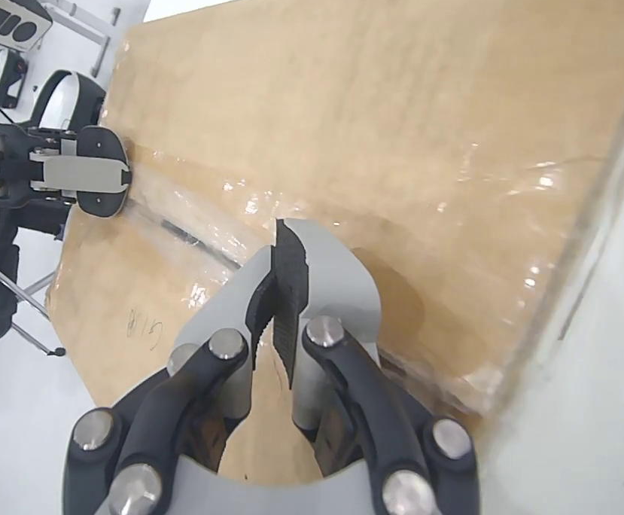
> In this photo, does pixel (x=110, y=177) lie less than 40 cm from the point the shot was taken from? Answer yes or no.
yes
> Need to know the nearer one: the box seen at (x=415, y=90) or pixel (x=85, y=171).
the box seen at (x=415, y=90)
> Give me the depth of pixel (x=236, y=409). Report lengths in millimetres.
85 mm
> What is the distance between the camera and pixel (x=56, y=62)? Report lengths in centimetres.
261.0 cm
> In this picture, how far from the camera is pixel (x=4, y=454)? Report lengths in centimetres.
228.1 cm
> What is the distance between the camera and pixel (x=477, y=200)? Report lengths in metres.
0.107 m
